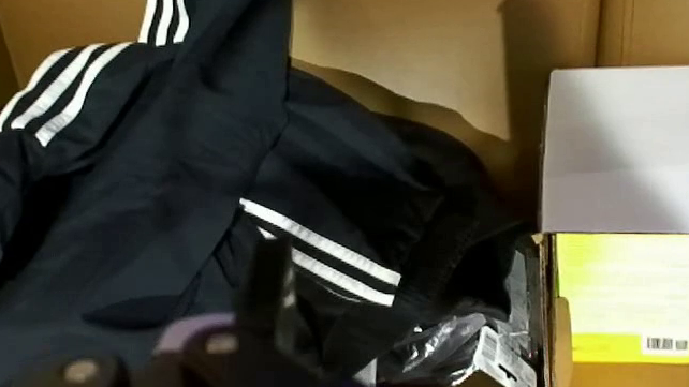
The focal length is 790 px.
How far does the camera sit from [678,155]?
1.870ft

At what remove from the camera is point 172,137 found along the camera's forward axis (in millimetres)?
616

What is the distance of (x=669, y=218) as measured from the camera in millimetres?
514

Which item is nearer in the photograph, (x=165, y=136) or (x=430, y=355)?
(x=165, y=136)

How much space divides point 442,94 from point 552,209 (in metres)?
0.243

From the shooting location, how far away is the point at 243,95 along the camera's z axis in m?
0.645

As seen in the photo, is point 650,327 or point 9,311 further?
point 650,327

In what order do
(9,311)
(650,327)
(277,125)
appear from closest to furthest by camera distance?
(9,311)
(277,125)
(650,327)

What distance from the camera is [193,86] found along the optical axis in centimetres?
61.9

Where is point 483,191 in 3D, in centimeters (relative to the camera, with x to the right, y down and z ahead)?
(12.5, -0.2, 70.2)

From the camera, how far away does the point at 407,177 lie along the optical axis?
686mm

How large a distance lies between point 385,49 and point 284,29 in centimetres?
12.6

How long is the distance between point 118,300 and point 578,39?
0.470m

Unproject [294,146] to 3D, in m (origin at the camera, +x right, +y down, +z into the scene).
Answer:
(-0.043, -0.041, 0.687)

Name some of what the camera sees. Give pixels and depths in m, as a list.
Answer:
- tag [506, 363]: 0.801 m

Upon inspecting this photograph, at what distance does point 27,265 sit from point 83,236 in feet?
0.158

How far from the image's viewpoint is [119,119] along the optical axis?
0.616m

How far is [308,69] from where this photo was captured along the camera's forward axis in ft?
2.484
